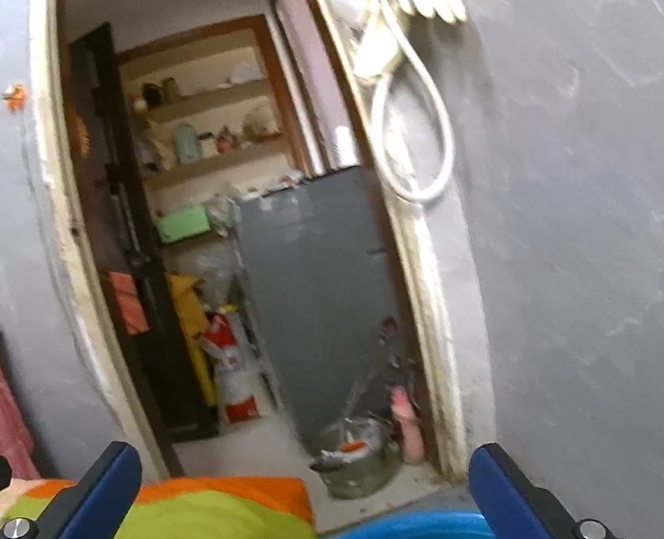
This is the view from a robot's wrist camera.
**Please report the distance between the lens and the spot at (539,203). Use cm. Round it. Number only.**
59

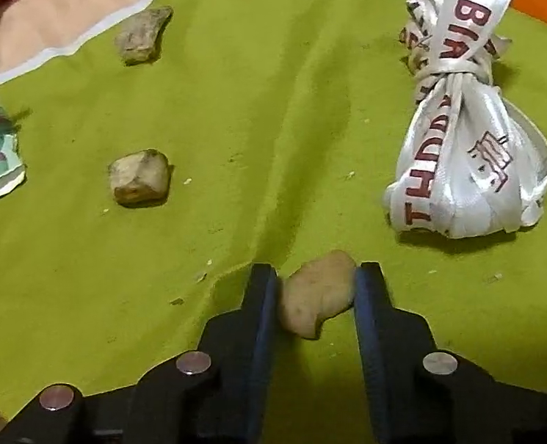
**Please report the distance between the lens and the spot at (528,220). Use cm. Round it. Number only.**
11

